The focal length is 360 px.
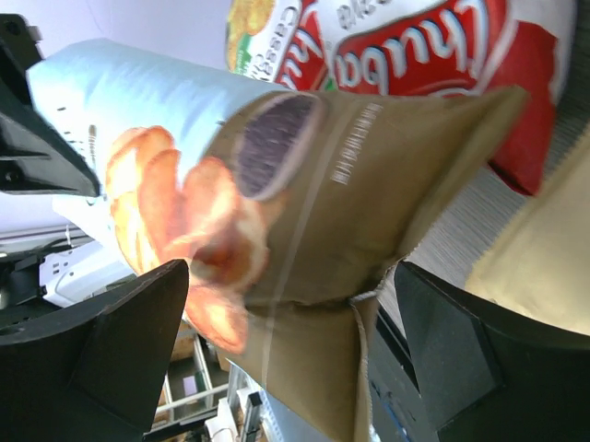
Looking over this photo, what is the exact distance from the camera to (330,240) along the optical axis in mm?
127

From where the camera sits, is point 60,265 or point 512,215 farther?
point 60,265

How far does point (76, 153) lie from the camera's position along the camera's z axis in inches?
8.16

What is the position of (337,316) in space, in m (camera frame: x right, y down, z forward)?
(0.015, 0.035, 0.132)

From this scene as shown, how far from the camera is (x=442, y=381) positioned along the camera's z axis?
0.101 metres

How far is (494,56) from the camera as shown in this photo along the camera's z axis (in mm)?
152

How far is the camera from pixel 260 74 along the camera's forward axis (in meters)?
0.338

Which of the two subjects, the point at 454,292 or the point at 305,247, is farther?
the point at 305,247

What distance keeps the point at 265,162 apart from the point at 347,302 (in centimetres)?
6.0

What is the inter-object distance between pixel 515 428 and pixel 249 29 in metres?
0.370

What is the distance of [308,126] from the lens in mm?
132

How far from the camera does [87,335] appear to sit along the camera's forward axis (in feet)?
0.263

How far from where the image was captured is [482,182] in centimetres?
24.5

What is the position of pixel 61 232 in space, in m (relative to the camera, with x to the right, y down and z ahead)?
(-0.473, 0.024, 0.719)

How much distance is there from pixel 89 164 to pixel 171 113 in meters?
0.075

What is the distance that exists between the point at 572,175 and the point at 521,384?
0.121 metres

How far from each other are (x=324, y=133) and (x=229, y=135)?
1.52 inches

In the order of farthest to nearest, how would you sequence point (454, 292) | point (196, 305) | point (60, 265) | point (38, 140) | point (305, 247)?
point (60, 265) > point (38, 140) > point (196, 305) > point (305, 247) > point (454, 292)

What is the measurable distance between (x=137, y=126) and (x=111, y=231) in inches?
2.53

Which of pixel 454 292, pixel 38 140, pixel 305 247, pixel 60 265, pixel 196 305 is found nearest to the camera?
pixel 454 292

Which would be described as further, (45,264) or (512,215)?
(45,264)

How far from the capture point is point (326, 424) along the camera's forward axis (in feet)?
0.447

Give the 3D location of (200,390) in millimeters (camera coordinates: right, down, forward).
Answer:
(-1020, 1813, 3816)
